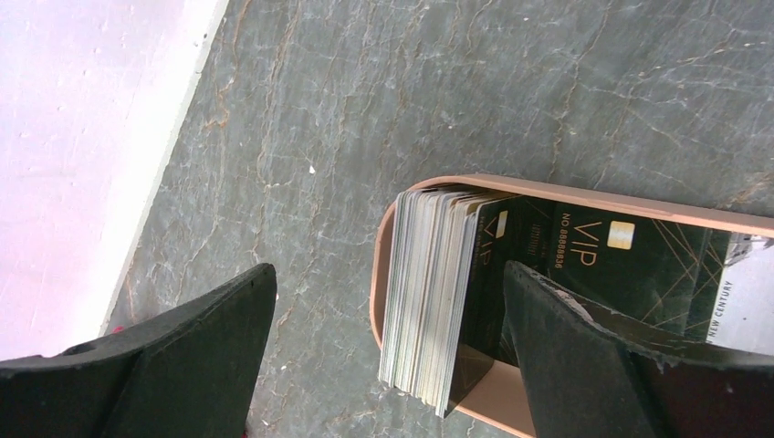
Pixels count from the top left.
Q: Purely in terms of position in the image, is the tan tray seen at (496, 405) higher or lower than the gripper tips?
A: The tan tray seen at (496, 405) is lower in the image.
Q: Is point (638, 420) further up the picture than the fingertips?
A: No.
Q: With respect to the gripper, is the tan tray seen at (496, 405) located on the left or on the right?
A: Confirmed: right.
